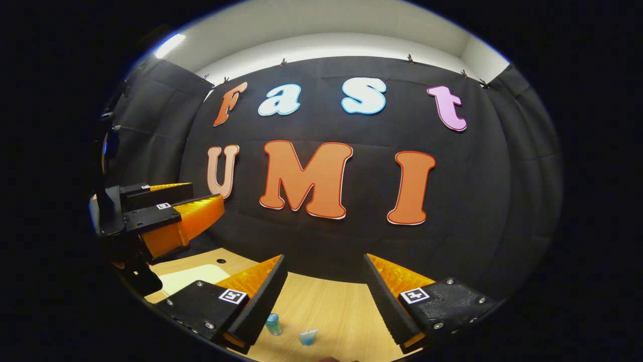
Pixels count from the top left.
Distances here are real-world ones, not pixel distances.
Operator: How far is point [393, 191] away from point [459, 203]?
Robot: 30.1 cm
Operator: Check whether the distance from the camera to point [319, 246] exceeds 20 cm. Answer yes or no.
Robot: Yes
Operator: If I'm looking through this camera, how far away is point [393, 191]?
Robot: 51.7 cm
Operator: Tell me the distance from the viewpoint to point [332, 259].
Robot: 59.3 cm
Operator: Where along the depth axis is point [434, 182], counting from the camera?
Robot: 48.0 cm
